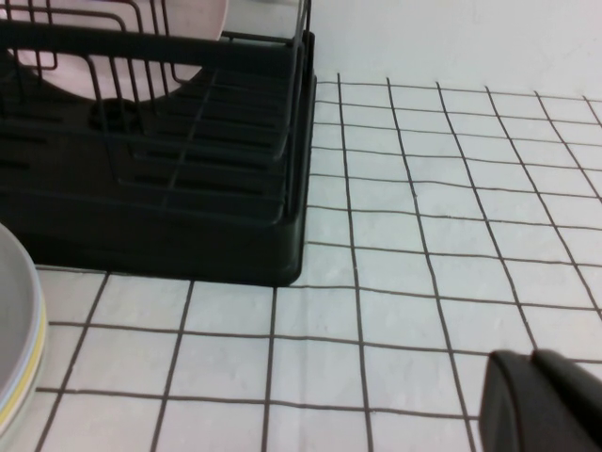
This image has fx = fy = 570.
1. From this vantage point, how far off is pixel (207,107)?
roughly 496 millimetres
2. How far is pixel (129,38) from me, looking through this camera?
roughly 296 millimetres
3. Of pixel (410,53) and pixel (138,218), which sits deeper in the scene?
pixel (410,53)
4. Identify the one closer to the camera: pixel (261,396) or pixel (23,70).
pixel (261,396)
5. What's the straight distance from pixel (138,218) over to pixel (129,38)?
roughly 102 millimetres
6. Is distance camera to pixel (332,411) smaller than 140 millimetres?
no
